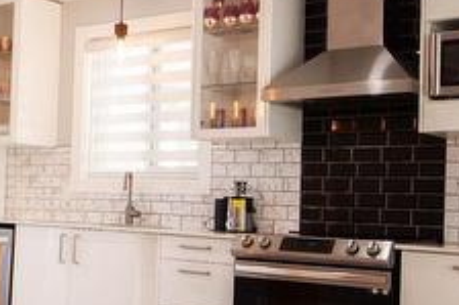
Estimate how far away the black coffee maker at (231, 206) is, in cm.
452.7
